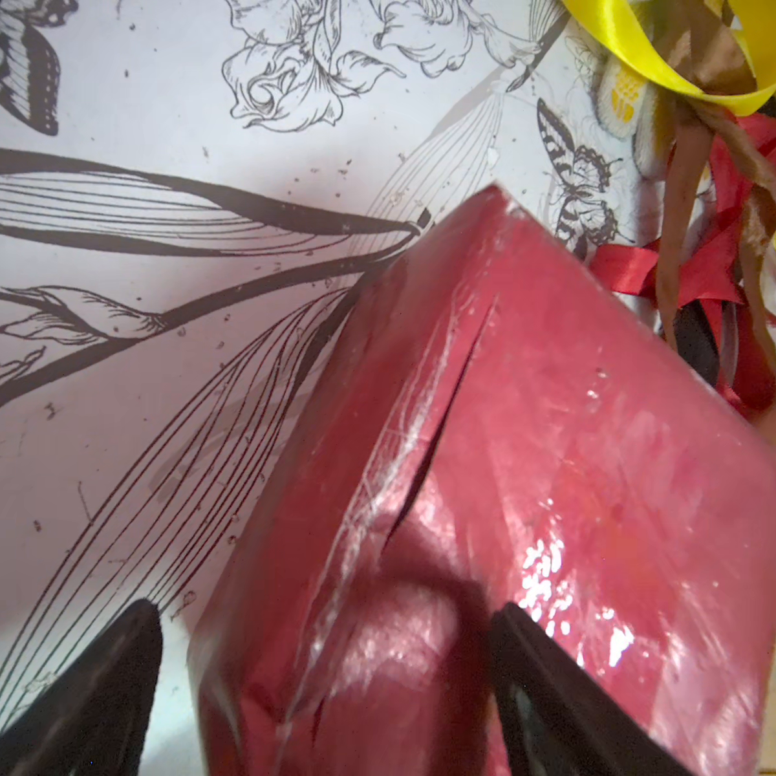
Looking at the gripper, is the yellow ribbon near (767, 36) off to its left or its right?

I'd say right.

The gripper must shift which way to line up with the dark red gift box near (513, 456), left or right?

Right, as far as I can tell.

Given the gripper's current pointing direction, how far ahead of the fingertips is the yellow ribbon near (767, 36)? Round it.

0.25m from the fingertips.

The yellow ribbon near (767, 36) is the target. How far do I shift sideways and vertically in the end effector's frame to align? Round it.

Move the gripper 0.26m right and 0.14m up.

